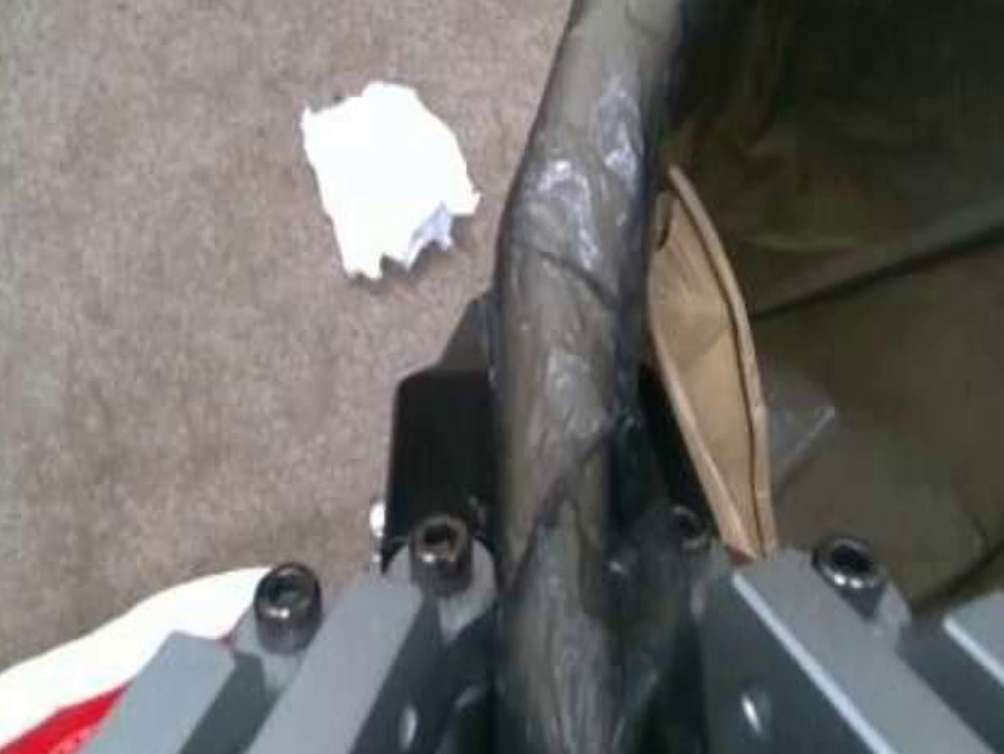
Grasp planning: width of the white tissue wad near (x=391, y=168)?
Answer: 3.6 in
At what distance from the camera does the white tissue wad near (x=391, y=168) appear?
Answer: 19.4 in
